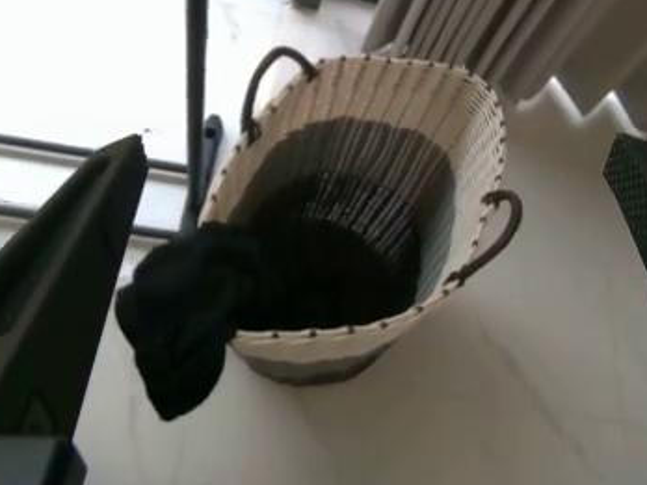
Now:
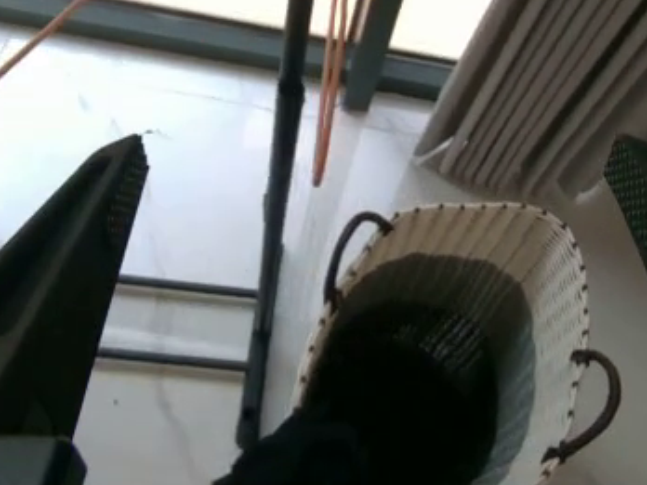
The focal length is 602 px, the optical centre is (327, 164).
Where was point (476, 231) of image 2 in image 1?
[404, 92]
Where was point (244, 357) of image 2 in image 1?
[176, 228]
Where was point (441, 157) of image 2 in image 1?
hidden
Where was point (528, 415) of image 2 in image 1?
[443, 266]
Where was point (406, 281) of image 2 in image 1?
[336, 150]
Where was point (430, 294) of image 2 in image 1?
[361, 170]
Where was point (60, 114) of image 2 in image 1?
out of view
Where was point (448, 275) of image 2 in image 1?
[378, 147]
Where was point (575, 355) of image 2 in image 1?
[486, 197]
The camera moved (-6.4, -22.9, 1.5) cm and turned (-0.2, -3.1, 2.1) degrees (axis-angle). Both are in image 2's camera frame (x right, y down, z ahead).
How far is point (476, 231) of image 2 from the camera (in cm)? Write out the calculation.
Same point in image 1: (404, 92)
Lens distortion: small
Without the rotation = (404, 92) rotated by (0.2, 3.1, -2.1) degrees = (435, 86)
Disparity in y = 86 - 231 = -145 px
Pixels from centre = 86 - 164 = -78 px
Depth = (focal length * move down - pixels from centre * move ahead) / disparity = (602 * (-22.9) - (-78) * 1.5) / (-145) = (-13785.8 - (-117)) / (-145) = -13668.8 / (-145) = 94.3 cm
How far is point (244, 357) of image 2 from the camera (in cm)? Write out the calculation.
Same point in image 1: (176, 228)
Lens distortion: small
Without the rotation = (176, 228) rotated by (0.2, 3.1, -2.1) degrees = (213, 230)
Disparity in y = 230 - 357 = -127 px
Pixels from centre = 230 - 164 = 66 px
Depth = (focal length * move down - pixels from centre * move ahead) / disparity = (602 * (-22.9) - 66 * 1.5) / (-127) = (-13785.8 - 99) / (-127) = -13884.8 / (-127) = 109.3 cm
